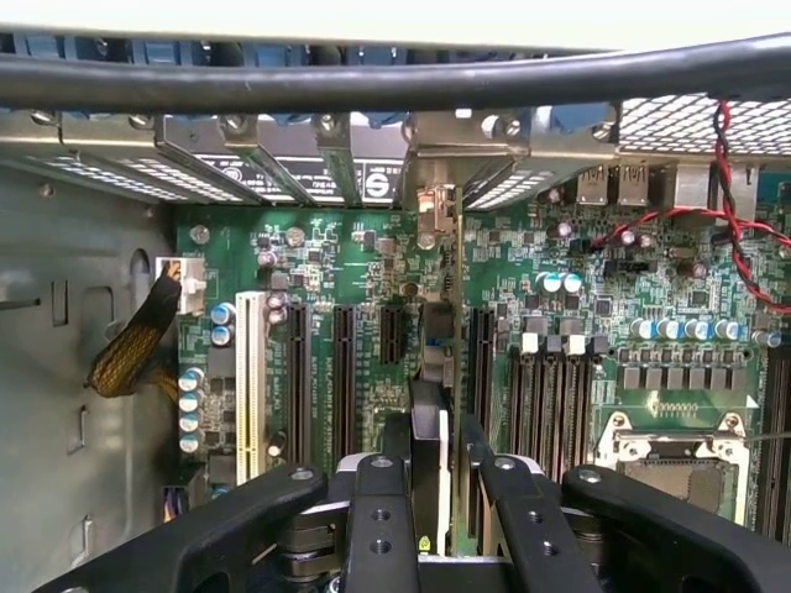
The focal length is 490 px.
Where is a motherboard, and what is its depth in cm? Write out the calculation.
Pixel: (619, 357)
Opposite edges: (179, 333), (771, 370)
Apparent size = √((771 - 179)² + (370 - 333)²) = 593 px
True size ≈ 27.6 cm
Distance = focal length · true size / apparent size = 490 · 27.6 / 593 = 22.8 cm
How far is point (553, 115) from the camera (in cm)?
10.1
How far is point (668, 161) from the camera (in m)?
0.189
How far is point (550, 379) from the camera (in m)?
0.221
